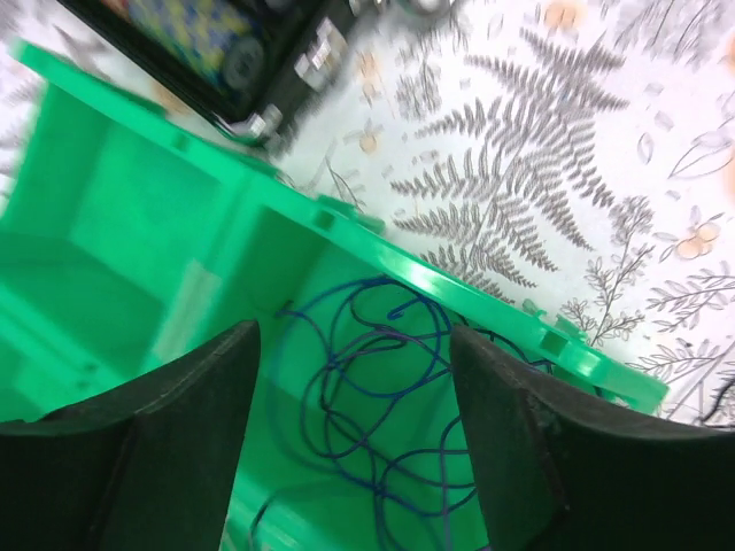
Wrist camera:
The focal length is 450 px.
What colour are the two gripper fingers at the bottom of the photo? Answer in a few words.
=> Black or dark grey
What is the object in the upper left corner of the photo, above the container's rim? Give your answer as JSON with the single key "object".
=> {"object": "a blurry black device with a shiny, screen-like face"}
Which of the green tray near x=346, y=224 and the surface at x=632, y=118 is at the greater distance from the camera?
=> The surface at x=632, y=118
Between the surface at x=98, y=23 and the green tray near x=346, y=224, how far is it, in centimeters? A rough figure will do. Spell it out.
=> Twenty centimetres
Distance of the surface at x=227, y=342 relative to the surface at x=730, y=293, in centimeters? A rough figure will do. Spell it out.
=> Twenty-one centimetres
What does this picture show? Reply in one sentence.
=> A gripper's two dark fingers reach over a divided plastic container with thin tangled strands inside, on a surface printed with ferns and other plants, with a dark device nearby.
